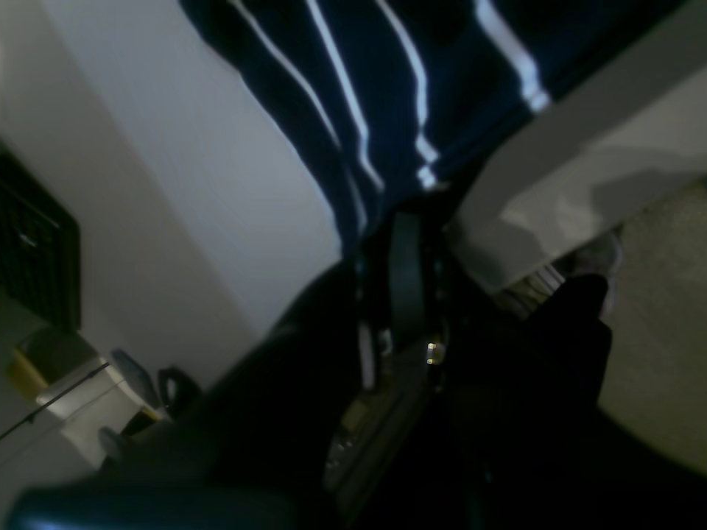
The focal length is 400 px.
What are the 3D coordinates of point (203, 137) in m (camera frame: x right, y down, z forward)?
(-0.080, -0.070, 0.229)

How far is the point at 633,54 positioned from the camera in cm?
9.6

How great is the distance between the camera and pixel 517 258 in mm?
149

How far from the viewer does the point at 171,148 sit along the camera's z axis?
258mm

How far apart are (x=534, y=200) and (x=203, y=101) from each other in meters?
0.167

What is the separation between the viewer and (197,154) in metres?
0.243

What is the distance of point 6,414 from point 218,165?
372.4 cm

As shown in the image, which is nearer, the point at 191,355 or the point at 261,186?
the point at 261,186

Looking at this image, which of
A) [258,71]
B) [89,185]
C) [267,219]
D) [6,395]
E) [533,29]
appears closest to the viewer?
[533,29]

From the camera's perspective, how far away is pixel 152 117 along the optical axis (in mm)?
253

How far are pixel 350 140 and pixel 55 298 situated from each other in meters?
0.657

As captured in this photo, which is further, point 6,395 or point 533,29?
point 6,395

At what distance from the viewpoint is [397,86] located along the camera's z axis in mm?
127

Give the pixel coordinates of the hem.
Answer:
(428, 177)

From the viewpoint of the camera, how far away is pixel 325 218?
20.0cm

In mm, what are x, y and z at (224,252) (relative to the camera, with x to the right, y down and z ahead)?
(-90, -9, 297)

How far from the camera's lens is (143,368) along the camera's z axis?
0.691 m

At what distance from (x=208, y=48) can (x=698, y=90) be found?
0.182m
